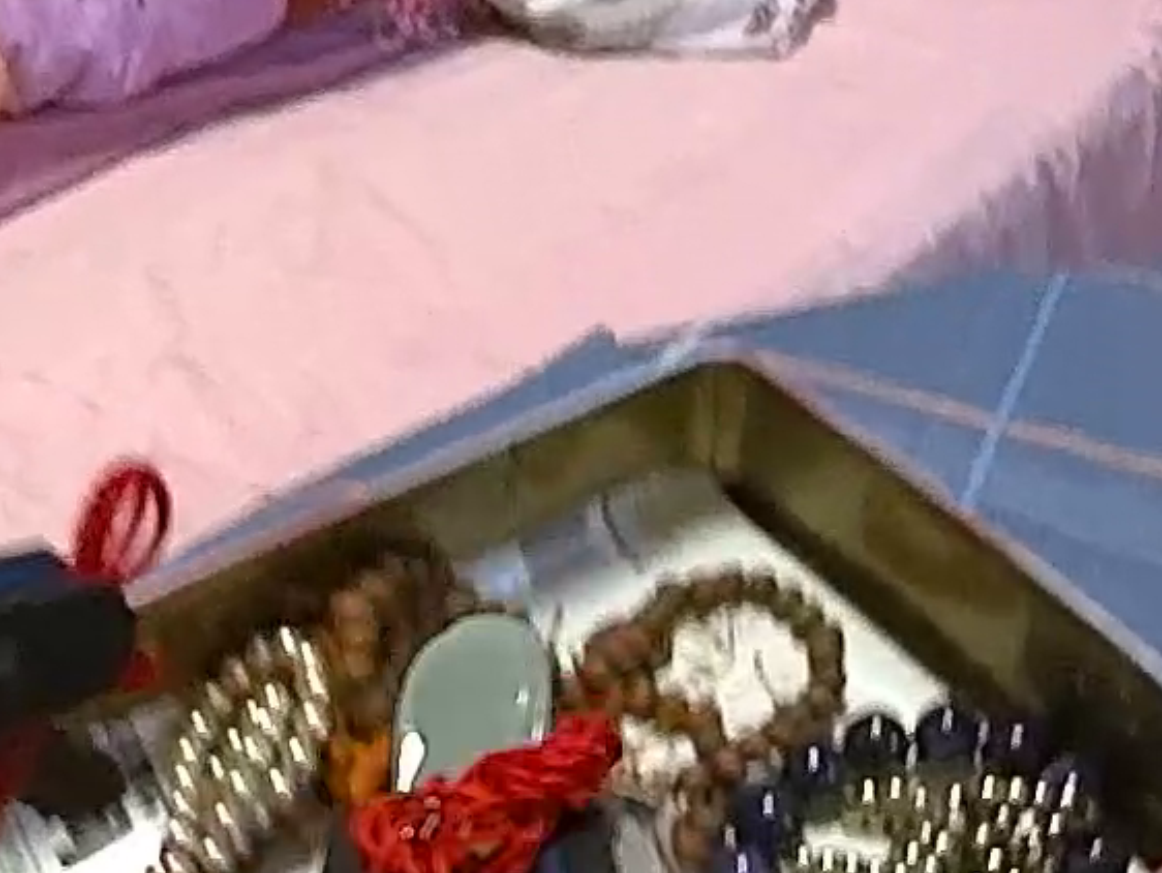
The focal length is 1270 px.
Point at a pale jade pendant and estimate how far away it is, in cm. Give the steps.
Pixel: (466, 698)
Edge pixels: (395, 726), (552, 650)
Apparent span = √((552 − 395)² + (726 − 650)²) = 174 px
Actual span ≈ 1.9 cm
Distance from the camera = focal length × actual span / apparent span = 1270 × 1.9 / 174 = 13.9 cm
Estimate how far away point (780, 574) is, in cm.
26.9
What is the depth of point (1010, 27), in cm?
92.2
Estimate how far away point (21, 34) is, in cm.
80.7
